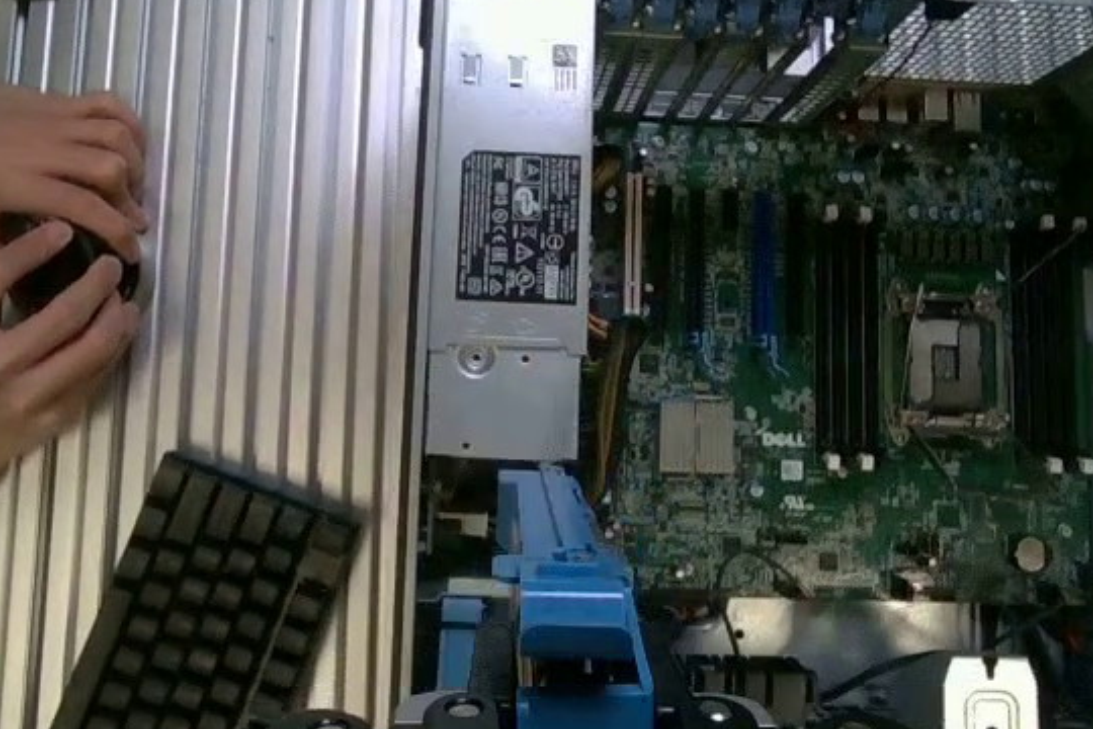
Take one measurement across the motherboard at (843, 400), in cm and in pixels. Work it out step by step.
True size ~ 28.8 cm
Opposite edges: (843, 124), (843, 596)
Apparent size = 596 - 124 = 472 px
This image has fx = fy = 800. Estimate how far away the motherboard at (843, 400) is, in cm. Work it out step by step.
Distance = focal length * true size / apparent size = 800 * 28.8 / 472 = 48.8 cm
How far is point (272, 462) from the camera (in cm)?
48.3
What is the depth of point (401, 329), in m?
0.493
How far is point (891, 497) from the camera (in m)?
0.478
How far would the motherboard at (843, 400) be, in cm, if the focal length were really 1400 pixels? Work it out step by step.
Distance = focal length * true size / apparent size = 1400 * 28.8 / 472 = 85.4 cm
